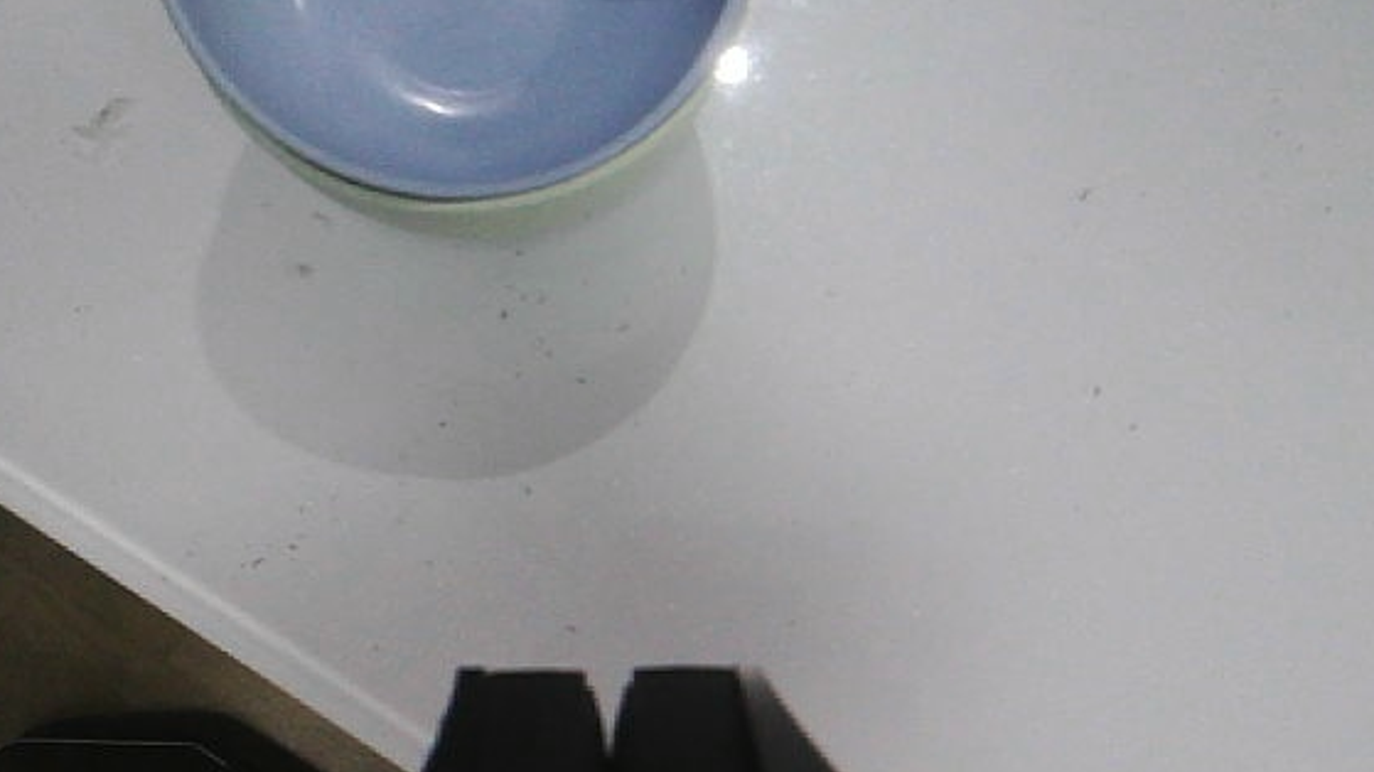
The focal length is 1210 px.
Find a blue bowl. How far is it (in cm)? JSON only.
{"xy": [438, 33], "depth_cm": 34.1}
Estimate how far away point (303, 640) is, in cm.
30.1
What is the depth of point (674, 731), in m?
0.103
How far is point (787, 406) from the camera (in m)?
0.314
